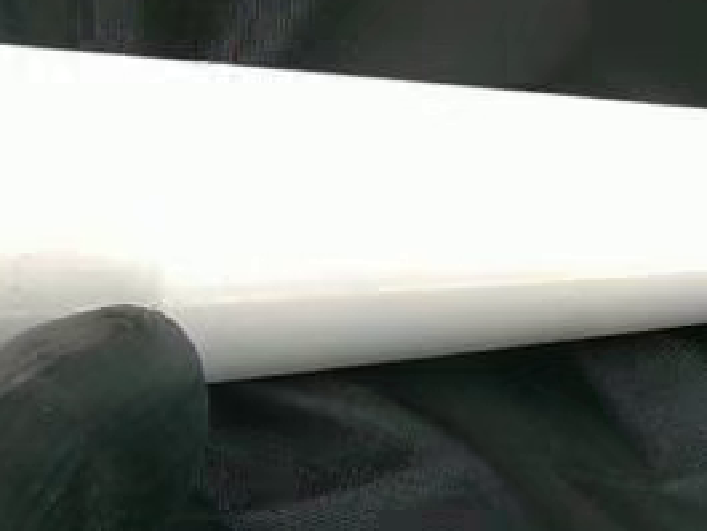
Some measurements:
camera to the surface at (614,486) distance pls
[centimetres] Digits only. 13.9
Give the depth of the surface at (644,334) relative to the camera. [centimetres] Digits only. 15.3
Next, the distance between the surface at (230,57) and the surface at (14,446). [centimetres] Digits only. 9.4
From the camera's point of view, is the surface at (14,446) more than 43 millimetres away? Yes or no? Yes.
